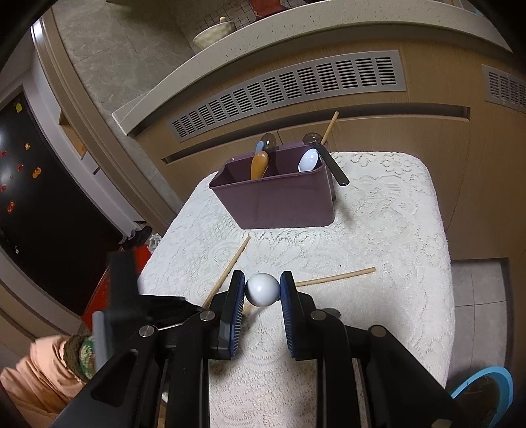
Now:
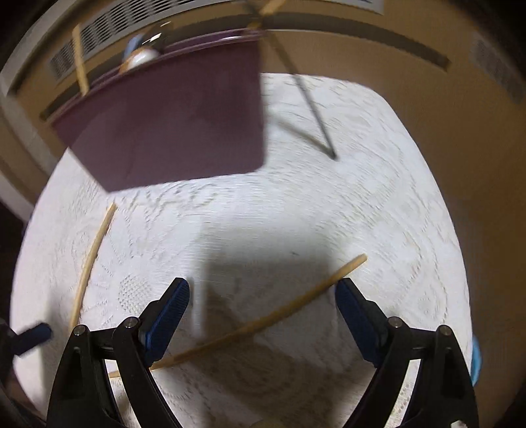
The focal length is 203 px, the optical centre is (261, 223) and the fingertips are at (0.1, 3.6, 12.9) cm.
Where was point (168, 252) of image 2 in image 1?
[281, 262]
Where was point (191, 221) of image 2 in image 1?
[294, 248]
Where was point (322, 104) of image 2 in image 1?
[372, 176]
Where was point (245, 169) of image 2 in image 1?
[322, 224]
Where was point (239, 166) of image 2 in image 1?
[319, 223]
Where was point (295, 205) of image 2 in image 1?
[344, 244]
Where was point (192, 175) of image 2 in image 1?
[296, 226]
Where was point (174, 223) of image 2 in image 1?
[285, 249]
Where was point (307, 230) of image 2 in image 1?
[348, 255]
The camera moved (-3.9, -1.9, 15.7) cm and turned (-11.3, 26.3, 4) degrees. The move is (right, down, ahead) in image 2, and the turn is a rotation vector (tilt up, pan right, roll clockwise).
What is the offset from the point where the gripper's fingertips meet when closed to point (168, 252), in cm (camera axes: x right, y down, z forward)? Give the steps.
Same point in image 1: (281, 262)
Lens distortion: small
Corrected for the turn = (281, 262) rotated by (11.3, -26.3, -4) degrees = (186, 224)
Disparity in y = 224 − 252 = -28 px
Pixels from centre = 224 − 223 = 1 px
Depth = (focal length × move down − pixels from centre × move ahead) ÷ disparity = (203 × (-1.9) − 1 × 15.7) ÷ (-28) = (-385.7 − 15.7) ÷ (-28) = -401.4 ÷ (-28) = 14.3 cm
Right of the camera ≈ -7.2 cm
Down from the camera ≈ 2.2 cm
From the fingertips = (right, down, depth) − fingertips = (-7.2, 2.2, 14.3) − (0.1, 3.6, 12.9) = (-7.3, -1.4, 1.4) cm
If I closed now, would that point be between the fingertips? no
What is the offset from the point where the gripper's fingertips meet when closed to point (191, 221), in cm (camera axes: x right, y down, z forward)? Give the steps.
Same point in image 1: (294, 248)
Lens distortion: too large to triangulate
Depth ≈ 14.6 cm
Right of the camera ≈ -5.2 cm
Down from the camera ≈ -0.2 cm
From the fingertips = (right, down, depth) − fingertips = (-5.2, -0.2, 14.6) − (0.1, 3.6, 12.9) = (-5.3, -3.8, 1.7) cm
If I closed now, would that point be between the fingertips? no
